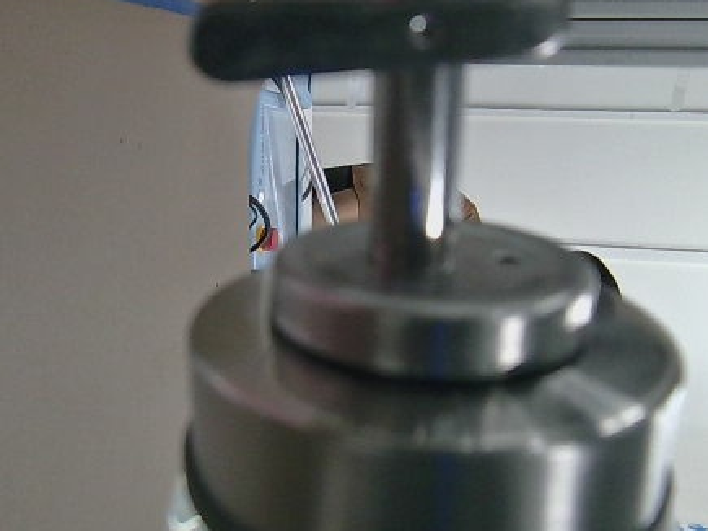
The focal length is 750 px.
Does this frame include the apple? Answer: No.
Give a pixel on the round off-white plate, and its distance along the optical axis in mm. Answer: No round off-white plate visible.
Where in the image do you see the cap, and how far from the camera (in mm)? Answer: (427,448), 125 mm
